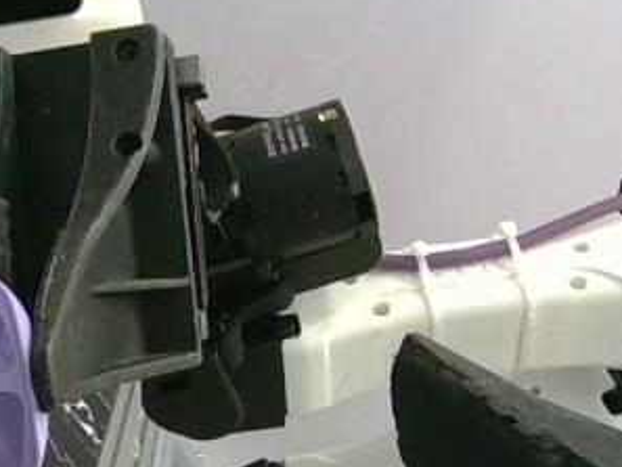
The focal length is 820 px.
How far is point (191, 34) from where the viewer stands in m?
0.657

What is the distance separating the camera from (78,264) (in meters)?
0.183

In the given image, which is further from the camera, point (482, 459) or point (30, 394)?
point (30, 394)

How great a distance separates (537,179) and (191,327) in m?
0.539

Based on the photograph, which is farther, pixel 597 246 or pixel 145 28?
pixel 597 246

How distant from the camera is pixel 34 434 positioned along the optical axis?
16.1cm

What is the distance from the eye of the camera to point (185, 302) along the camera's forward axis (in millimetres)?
228

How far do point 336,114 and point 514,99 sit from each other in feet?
1.326

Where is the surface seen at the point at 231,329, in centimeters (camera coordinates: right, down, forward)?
(-3.3, 4.0, 33.9)

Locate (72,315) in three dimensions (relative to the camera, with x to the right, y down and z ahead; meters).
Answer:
(-0.052, 0.018, 0.175)

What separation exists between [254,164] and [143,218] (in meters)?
0.090

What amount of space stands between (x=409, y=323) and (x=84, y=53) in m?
0.194

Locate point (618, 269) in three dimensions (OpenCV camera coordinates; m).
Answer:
(0.131, 0.016, 0.386)

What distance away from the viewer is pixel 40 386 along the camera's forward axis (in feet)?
0.526

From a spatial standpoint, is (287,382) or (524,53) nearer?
(287,382)

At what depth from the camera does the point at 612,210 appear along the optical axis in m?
0.412

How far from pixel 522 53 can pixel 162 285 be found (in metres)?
0.520

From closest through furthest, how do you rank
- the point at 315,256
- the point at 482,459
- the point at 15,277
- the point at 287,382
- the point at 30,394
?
the point at 482,459
the point at 30,394
the point at 15,277
the point at 315,256
the point at 287,382

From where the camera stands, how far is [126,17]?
0.879ft

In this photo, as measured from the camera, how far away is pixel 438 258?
1.272 feet

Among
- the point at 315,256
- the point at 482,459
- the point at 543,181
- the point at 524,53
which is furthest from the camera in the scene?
the point at 543,181

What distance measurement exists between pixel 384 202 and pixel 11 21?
491 millimetres

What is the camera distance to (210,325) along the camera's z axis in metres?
0.338
